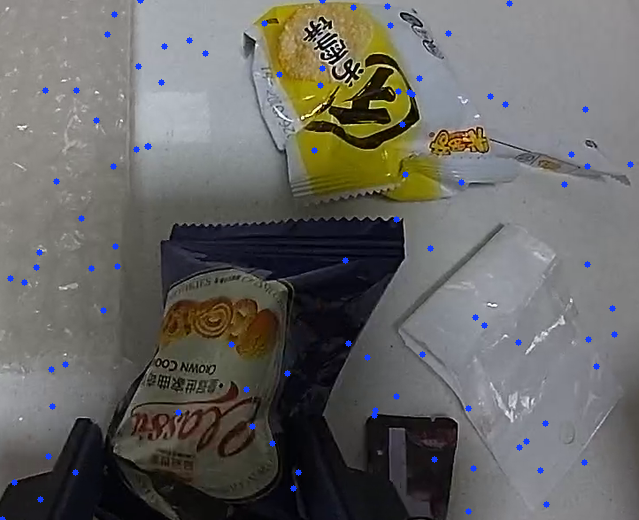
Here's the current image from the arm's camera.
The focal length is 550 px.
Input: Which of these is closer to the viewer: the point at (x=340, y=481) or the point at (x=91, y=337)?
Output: the point at (x=340, y=481)
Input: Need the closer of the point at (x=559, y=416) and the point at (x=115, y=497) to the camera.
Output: the point at (x=115, y=497)
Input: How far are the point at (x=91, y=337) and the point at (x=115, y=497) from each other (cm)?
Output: 5.3 centimeters
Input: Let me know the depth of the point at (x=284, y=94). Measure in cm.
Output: 17.9 centimeters
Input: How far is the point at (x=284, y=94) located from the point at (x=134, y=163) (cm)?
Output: 5.5 centimeters
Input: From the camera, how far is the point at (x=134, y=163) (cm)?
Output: 16.8 centimeters
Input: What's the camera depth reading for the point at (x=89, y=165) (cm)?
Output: 16.4 centimeters
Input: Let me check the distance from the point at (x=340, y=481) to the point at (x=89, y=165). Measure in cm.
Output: 12.8 centimeters
